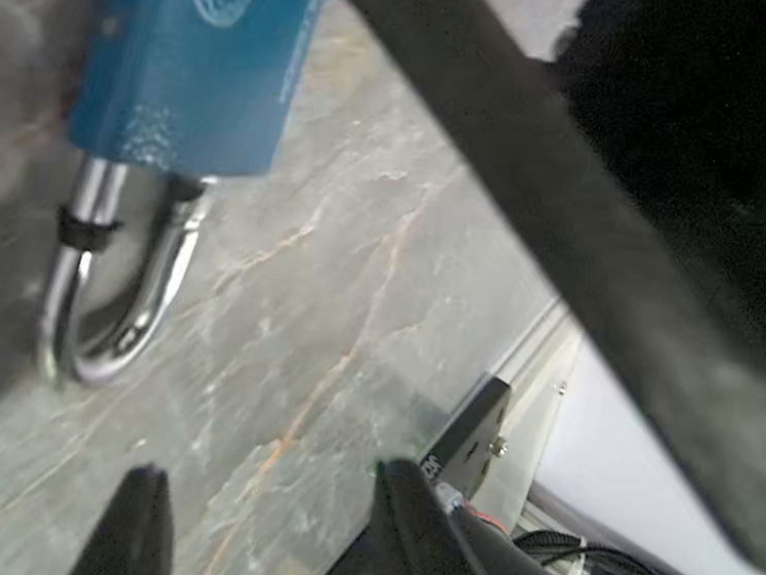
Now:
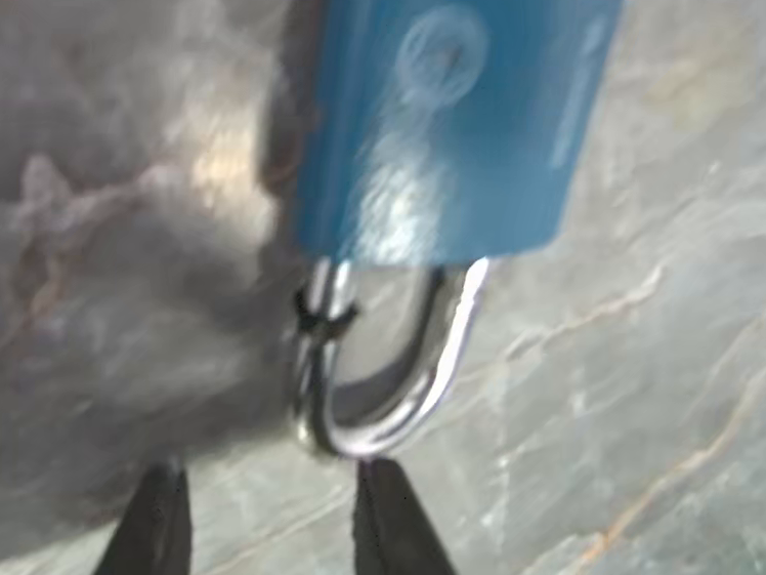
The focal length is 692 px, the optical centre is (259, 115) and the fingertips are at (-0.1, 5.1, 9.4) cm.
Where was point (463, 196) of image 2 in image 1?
[219, 116]
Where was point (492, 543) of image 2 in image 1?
[199, 466]
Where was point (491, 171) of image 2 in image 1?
[239, 97]
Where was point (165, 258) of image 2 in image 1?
out of view
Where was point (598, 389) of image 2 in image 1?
[279, 313]
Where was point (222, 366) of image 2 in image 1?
out of view
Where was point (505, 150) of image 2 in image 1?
[251, 80]
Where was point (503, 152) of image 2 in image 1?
[249, 82]
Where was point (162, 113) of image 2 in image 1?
out of view
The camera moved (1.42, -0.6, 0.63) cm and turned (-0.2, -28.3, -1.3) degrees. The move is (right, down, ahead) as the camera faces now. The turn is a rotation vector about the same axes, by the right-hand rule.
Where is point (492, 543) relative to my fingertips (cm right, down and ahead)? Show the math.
Match in image 1: (199, 466)
Lens distortion: small
With the camera's turn undone = (199, 466) rotated by (0.2, 28.3, 1.3) degrees = (548, 494)
Disparity in x = 548 - 492 = 56 px
Pixels from centre = 548 - 259 = 289 px
Depth = (focal length * move right - pixels from centre * move ahead) / disparity = (692 * 1.42 - 289 * 0.63) / 56 = (982.64 - 182.07) / 56 = 800.57 / 56 = 14.3 cm
Right of the camera: about 4.8 cm
Down from the camera: about 8.3 cm
Offset = (right, down, depth) - fingertips = (4.8, 8.3, 14.3) - (-0.1, 5.1, 9.4) = (4.9, 3.2, 4.9) cm
If I closed now, would that point be between the fingertips? no
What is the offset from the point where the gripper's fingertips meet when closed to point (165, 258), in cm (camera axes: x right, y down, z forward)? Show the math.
Match in image 1: out of view, so can't triangulate
Estimated depth: about 8.7 cm
Right of the camera = (x - centre x) * depth / focal length = (165 - 259) * 8.7 / 692 = -1.2 cm
Down from the camera = (y - centre y) * depth / focal length = (258 - 115) * 8.7 / 692 = 1.8 cm
Offset = (right, down, depth) - fingertips = (-1.2, 1.8, 8.7) - (-0.1, 5.1, 9.4) = (-1.1, -3.3, -0.7) cm
If I closed now, would that point be between the fingertips? no
